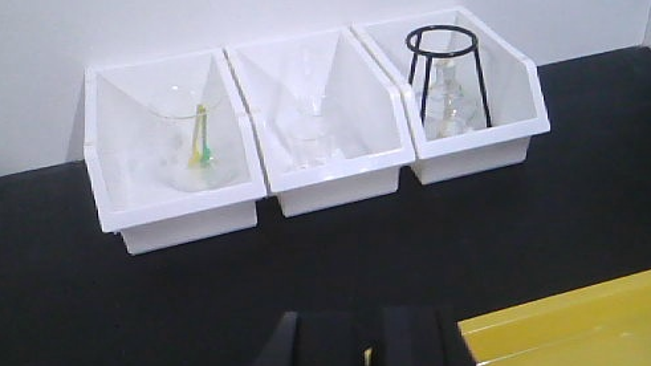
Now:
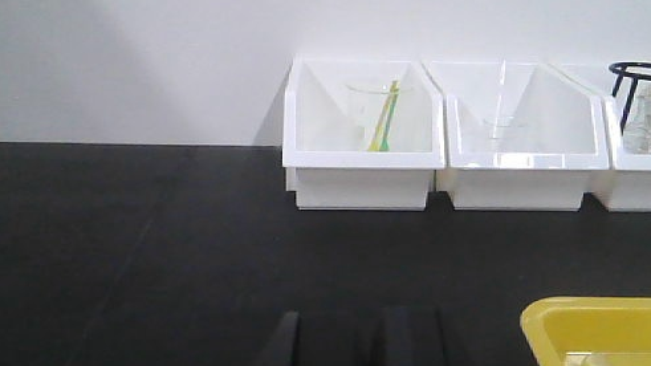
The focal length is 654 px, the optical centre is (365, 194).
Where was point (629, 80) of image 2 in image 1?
[423, 59]
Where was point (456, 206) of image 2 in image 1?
[287, 215]
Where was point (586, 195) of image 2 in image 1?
[402, 170]
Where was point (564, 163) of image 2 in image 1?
[374, 164]
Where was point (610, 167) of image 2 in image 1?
[416, 158]
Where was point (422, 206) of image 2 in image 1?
[254, 223]
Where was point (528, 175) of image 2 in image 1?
[345, 180]
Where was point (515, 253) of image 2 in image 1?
[343, 268]
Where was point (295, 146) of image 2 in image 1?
[109, 205]
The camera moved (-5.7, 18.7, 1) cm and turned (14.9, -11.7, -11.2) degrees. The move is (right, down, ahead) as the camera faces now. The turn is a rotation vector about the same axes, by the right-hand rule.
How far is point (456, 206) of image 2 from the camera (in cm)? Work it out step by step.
Match in image 1: (287, 215)
Lens distortion: small
Without the rotation = (287, 215) rotated by (-14.9, 11.7, 11.2) degrees = (401, 387)
Disparity in y = 387 - 206 = 181 px
Pixels from centre = 387 - 194 = 193 px
Depth = (focal length * move down - pixels from centre * move ahead) / disparity = (654 * 18.7 - 193 * 1) / 181 = (12229.8 - 193) / 181 = 12036.8 / 181 = 66.5 cm
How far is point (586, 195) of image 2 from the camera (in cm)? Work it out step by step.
Match in image 1: (402, 170)
Lens distortion: small
Without the rotation = (402, 170) rotated by (-14.9, 11.7, 11.2) degrees = (529, 366)
Disparity in y = 366 - 195 = 171 px
Pixels from centre = 366 - 194 = 172 px
Depth = (focal length * move down - pixels from centre * move ahead) / disparity = (654 * 18.7 - 172 * 1) / 171 = (12229.8 - 172) / 171 = 12057.8 / 171 = 70.5 cm
